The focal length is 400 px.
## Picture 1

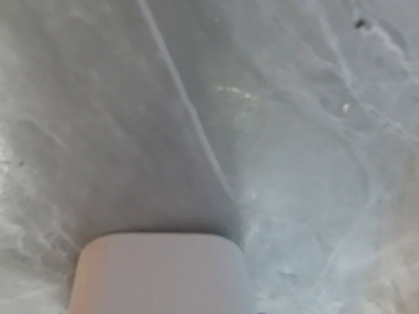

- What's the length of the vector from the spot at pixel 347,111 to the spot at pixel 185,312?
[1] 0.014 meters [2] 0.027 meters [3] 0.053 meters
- [3]
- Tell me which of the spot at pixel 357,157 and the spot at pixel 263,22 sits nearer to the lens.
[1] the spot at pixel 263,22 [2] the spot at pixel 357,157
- [1]
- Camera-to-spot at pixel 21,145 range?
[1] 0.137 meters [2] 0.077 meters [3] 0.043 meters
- [2]
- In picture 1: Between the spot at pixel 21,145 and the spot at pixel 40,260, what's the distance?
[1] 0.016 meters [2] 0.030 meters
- [2]
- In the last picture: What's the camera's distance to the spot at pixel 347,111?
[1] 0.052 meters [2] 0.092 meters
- [2]
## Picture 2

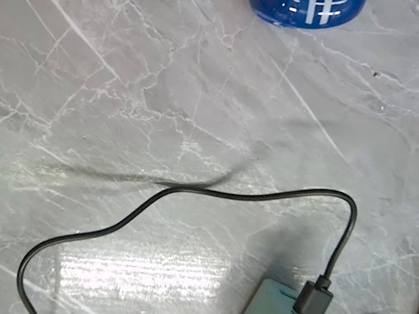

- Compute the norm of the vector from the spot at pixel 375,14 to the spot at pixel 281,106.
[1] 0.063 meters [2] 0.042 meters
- [1]
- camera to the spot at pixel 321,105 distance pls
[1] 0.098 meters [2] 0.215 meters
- [2]
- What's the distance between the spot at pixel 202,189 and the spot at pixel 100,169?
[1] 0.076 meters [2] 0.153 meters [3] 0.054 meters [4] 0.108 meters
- [3]
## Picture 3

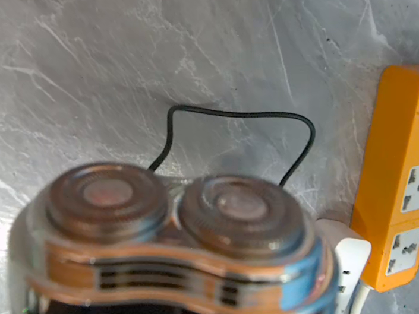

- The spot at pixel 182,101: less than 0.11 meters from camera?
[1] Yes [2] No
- [2]
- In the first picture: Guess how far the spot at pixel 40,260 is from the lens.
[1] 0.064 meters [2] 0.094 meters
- [2]
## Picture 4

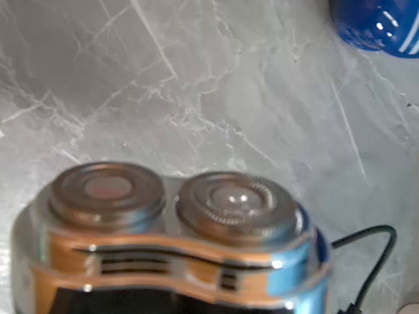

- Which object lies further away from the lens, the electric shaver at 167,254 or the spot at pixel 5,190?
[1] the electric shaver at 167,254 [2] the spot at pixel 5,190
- [2]
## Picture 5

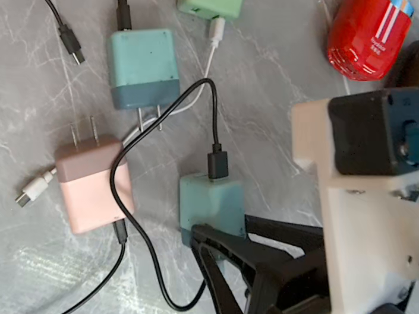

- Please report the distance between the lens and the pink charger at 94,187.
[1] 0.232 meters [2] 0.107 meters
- [1]
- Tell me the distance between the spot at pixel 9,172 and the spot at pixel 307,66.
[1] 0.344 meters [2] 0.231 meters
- [2]
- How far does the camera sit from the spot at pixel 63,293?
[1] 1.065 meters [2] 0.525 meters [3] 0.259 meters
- [3]
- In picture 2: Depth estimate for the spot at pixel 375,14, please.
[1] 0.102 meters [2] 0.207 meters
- [2]
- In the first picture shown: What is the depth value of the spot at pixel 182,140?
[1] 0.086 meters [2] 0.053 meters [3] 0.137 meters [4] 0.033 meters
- [1]
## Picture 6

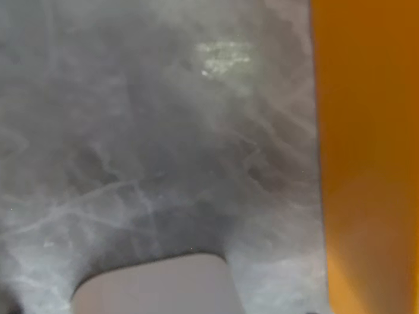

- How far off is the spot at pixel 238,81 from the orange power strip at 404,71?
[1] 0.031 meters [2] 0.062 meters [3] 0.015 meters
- [1]
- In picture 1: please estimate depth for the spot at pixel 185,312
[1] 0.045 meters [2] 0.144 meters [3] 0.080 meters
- [3]
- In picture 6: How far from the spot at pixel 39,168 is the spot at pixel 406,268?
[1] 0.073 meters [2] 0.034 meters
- [1]
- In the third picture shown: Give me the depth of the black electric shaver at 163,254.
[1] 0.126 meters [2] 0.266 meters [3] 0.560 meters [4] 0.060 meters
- [4]
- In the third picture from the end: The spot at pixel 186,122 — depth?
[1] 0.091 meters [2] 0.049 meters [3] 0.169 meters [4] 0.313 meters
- [3]
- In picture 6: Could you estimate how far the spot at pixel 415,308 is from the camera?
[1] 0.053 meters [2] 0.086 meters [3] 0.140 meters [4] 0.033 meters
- [2]
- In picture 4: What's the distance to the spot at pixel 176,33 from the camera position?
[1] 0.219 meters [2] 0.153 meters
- [2]
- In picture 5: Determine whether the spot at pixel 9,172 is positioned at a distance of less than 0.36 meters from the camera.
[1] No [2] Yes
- [2]
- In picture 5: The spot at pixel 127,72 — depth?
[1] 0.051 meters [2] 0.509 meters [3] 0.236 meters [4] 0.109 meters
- [3]
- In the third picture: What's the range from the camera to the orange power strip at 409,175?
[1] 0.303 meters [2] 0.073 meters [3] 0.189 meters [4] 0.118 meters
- [1]
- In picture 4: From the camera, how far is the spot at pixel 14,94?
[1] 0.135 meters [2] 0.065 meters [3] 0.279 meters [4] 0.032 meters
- [1]
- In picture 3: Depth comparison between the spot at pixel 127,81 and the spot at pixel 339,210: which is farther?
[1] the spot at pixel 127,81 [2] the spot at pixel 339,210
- [2]
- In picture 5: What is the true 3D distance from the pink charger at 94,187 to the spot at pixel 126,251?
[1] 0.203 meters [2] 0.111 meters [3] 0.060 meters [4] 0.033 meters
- [3]
